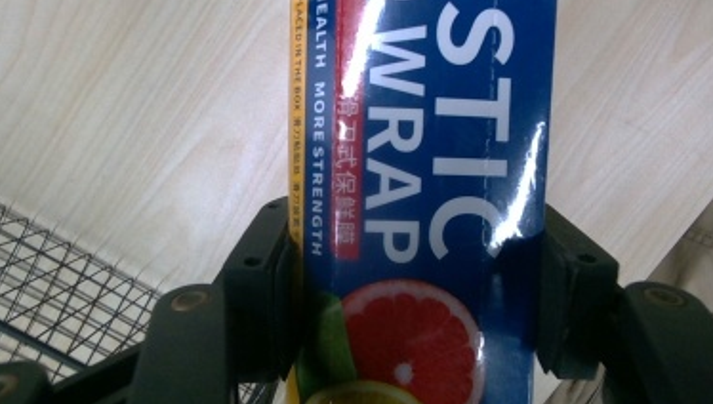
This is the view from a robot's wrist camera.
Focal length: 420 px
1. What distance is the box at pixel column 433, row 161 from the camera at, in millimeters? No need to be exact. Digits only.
78
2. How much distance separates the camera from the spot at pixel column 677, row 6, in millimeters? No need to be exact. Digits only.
217
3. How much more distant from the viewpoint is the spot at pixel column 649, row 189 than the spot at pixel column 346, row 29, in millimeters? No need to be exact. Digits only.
159
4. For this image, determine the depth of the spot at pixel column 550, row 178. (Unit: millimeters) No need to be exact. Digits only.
233
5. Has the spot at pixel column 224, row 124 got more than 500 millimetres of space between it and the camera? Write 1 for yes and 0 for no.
0
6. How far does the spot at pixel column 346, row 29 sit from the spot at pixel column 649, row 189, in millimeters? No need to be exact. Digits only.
235
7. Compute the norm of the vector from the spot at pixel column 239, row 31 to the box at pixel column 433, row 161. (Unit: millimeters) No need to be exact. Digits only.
181
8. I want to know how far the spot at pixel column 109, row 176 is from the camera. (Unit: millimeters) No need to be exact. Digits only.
233
